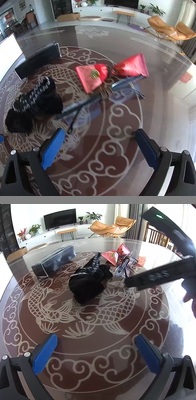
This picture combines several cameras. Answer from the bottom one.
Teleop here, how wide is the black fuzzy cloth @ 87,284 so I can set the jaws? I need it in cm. 5.2 cm wide.
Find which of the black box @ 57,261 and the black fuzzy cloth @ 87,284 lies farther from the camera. the black box
